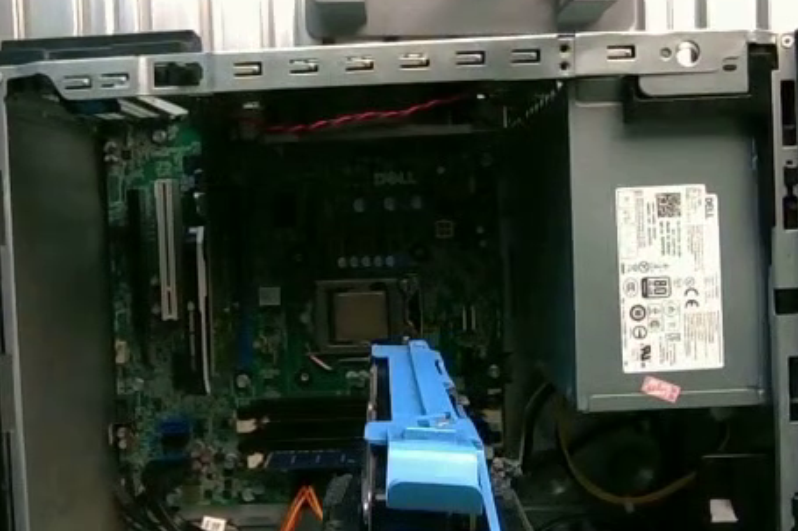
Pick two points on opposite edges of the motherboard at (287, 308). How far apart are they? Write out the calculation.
True size ~ 24.2 cm
Edges: (115, 317), (502, 299)
Size in pixels = sqrt((502 - 115)**2 + (317 - 299)**2) = 387 px
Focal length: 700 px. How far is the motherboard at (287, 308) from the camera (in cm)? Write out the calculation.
Distance = focal length * true size / size in pixels = 700 * 24.2 / 387 = 43.8 cm
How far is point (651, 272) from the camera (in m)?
0.29
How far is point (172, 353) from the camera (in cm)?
43.4
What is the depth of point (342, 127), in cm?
28.5
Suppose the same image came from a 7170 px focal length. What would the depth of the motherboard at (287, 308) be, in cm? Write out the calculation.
Distance = focal length * true size / size in pixels = 7170 * 24.2 / 387 = 448.4 cm
